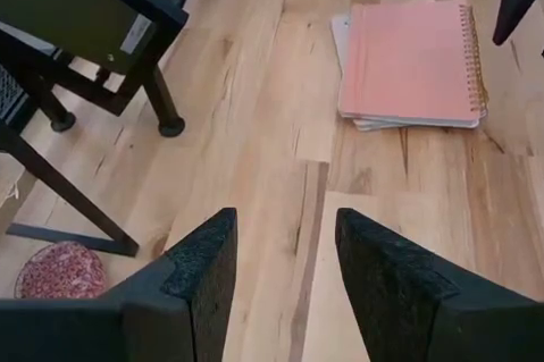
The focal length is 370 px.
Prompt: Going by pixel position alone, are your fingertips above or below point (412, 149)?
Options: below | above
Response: below

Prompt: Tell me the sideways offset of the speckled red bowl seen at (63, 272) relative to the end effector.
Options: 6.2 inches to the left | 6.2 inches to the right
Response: 6.2 inches to the left

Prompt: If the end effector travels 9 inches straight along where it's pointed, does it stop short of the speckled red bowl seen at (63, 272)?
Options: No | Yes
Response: No

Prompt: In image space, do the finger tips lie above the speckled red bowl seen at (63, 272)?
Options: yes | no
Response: yes

